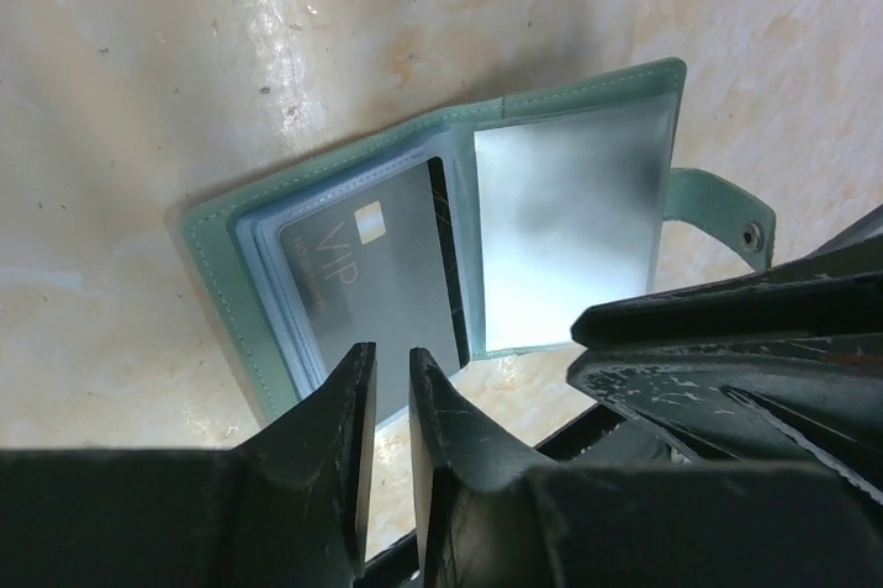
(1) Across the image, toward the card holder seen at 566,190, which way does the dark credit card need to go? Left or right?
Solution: right
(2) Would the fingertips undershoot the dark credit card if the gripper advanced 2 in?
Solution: no
